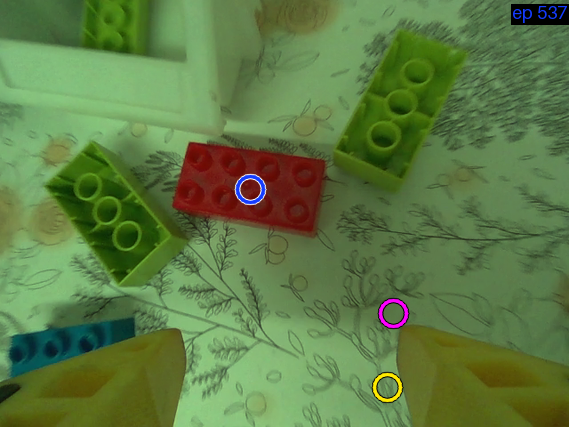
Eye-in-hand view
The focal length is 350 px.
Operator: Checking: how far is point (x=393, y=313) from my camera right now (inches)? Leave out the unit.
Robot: 6
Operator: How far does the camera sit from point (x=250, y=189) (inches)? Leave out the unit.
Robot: 6
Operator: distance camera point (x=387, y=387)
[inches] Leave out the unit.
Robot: 6
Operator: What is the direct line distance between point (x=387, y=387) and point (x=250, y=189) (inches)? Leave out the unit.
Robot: 4
